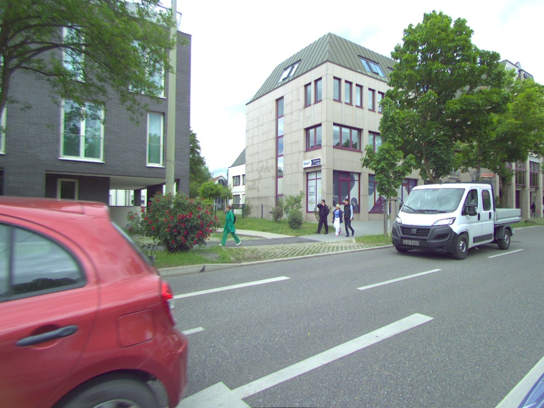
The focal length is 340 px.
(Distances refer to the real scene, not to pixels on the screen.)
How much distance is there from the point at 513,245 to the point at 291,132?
18321 mm

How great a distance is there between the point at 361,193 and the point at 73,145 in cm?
1878

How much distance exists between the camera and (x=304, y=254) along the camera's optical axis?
31.1 feet

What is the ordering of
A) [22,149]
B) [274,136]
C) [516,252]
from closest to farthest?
[516,252] → [22,149] → [274,136]

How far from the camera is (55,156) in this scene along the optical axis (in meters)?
15.0

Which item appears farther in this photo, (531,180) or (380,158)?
(531,180)

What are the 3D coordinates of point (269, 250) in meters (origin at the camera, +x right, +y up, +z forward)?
(-0.07, -1.40, 10.54)

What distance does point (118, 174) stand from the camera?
55.4 feet

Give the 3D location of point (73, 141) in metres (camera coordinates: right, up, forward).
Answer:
(-8.88, 2.72, 15.59)

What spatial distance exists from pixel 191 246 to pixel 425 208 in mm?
6986

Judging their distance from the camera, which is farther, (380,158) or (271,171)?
(271,171)

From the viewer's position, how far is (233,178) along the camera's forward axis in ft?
202

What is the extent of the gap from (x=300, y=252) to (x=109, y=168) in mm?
10720

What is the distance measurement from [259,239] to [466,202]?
8.27m

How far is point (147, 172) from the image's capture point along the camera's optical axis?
669 inches

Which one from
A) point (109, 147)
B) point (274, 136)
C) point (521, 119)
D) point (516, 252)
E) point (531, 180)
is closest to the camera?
point (516, 252)

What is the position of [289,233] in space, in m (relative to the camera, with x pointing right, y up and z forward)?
(0.94, -1.46, 17.49)

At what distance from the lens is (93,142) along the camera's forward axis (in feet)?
52.5

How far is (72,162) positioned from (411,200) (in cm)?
1417

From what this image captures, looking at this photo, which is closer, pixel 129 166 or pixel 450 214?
pixel 450 214

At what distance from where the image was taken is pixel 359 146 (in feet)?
85.2

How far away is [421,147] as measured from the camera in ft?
65.2

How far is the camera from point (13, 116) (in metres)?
14.3
